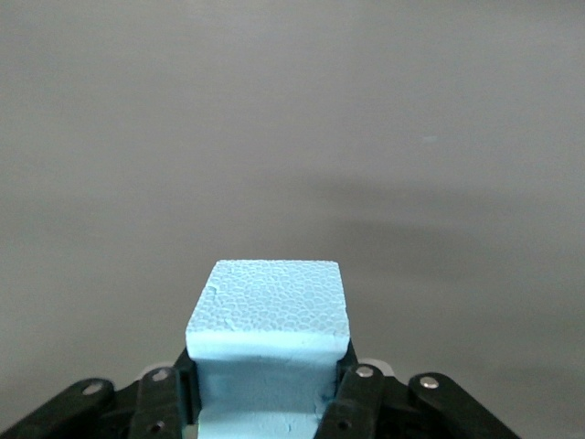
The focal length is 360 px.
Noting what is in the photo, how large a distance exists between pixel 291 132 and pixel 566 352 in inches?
25.54

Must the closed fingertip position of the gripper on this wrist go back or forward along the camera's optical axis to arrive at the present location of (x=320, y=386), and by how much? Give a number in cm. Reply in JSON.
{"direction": "back", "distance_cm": 4.5}

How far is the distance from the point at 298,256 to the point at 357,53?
0.318 metres

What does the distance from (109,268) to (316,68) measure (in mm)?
473

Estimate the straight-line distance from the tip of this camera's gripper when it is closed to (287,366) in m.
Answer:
0.051

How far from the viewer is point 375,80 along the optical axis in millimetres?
487

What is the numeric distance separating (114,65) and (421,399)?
549mm

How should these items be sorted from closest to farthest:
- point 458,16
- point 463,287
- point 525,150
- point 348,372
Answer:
point 348,372 → point 458,16 → point 525,150 → point 463,287

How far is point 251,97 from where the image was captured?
499mm

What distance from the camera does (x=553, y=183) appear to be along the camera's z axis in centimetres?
53.6

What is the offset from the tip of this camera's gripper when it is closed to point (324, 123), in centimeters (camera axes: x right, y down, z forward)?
(5.3, -20.6, 34.7)

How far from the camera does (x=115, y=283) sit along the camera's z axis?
0.621 meters

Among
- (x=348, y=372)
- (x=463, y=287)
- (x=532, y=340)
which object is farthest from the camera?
(x=532, y=340)

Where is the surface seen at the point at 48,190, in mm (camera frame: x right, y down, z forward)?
(-391, -52, 557)

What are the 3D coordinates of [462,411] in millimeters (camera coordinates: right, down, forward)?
(45, 51, 95)

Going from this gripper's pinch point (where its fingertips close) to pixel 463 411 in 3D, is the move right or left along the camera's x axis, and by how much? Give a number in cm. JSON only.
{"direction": "right", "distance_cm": 5.6}

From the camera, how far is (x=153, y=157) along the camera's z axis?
0.534m

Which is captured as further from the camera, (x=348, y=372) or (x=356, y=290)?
(x=356, y=290)

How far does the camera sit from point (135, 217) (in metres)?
0.573

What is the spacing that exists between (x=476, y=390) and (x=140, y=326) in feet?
2.174

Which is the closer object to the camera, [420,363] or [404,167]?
[404,167]

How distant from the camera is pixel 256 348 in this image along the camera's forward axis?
11.4 centimetres

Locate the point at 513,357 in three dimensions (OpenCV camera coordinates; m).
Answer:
(0.411, 0.252, 0.662)

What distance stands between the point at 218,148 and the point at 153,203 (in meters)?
0.143

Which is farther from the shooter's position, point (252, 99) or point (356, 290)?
point (356, 290)

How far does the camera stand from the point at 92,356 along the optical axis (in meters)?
0.684

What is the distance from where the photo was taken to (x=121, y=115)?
51.2 cm
